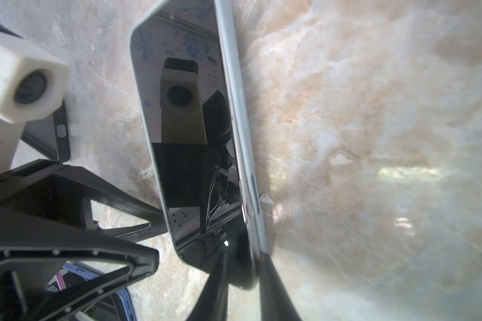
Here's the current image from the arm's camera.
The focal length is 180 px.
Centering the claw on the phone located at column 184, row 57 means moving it 3 centimetres left and 9 centimetres up.
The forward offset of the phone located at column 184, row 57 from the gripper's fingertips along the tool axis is 5 centimetres.
